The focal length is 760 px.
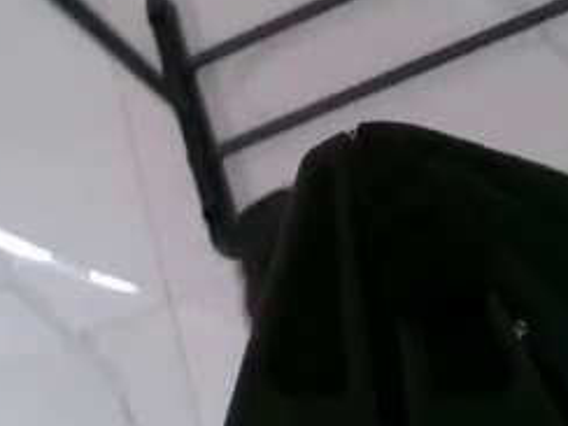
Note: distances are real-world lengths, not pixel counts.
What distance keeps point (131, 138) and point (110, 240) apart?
0.145 meters

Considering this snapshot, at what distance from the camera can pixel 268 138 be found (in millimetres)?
982

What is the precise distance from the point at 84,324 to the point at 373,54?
51.1 cm

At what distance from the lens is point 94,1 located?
3.679ft

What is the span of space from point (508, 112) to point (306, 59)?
0.273 metres

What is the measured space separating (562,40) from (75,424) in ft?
2.504

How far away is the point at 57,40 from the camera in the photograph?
111.8 centimetres

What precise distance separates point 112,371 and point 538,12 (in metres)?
0.693

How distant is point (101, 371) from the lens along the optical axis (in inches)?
37.69

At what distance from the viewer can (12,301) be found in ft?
3.343

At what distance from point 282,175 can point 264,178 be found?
2.5 centimetres

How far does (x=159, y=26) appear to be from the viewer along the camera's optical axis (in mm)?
1035

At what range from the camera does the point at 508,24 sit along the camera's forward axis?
0.932 m

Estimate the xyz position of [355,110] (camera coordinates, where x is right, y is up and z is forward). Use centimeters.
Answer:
(9.2, 13.0, 95.8)

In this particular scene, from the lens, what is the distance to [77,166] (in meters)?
1.048

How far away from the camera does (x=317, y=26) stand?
100.8 cm

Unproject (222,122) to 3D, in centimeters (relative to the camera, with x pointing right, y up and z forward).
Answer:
(-8.1, 12.1, 100.9)

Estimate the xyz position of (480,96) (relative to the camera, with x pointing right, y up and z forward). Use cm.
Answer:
(24.2, 14.3, 91.9)
